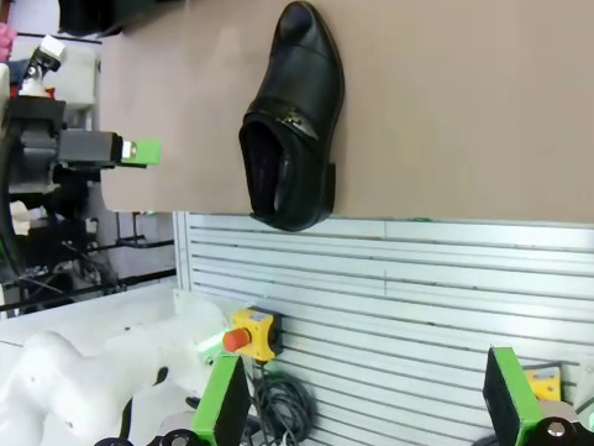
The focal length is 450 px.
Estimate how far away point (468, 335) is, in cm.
60.7
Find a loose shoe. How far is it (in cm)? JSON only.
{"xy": [293, 114], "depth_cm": 45.7}
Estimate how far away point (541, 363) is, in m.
0.551
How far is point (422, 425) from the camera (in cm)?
66.5
